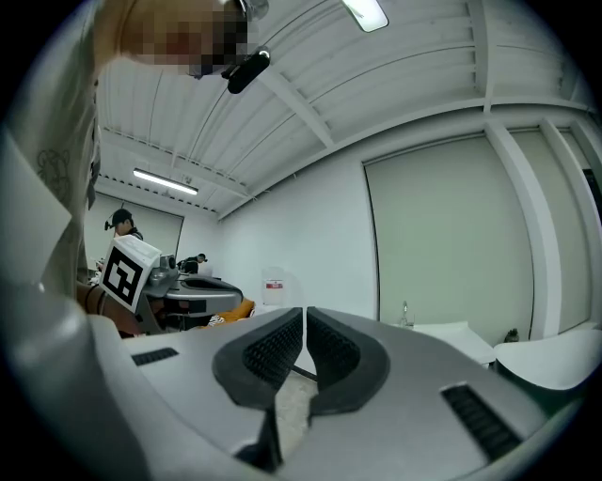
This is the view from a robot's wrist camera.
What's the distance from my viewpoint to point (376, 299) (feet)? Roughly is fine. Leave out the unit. 4
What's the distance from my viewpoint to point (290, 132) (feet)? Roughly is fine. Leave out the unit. 5
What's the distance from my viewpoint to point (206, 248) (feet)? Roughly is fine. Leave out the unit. 12
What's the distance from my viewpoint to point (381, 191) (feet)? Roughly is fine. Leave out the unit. 4
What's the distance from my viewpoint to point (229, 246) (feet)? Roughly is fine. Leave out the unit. 11
